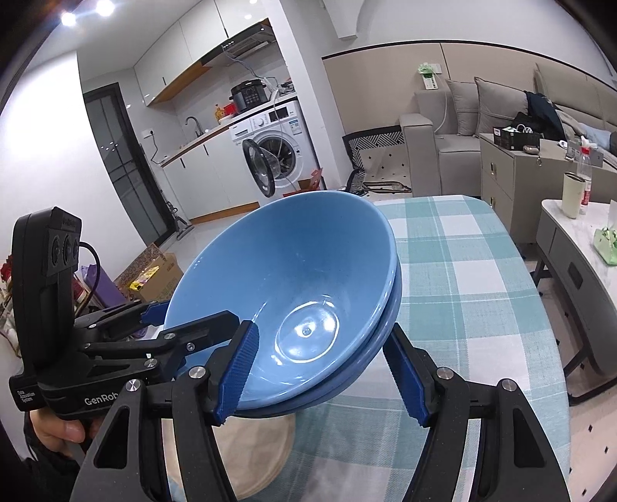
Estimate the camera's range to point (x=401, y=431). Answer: 18.1cm
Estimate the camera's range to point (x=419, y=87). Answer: 141.4cm
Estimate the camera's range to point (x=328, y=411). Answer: 22.3cm
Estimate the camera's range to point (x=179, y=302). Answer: 16.1cm
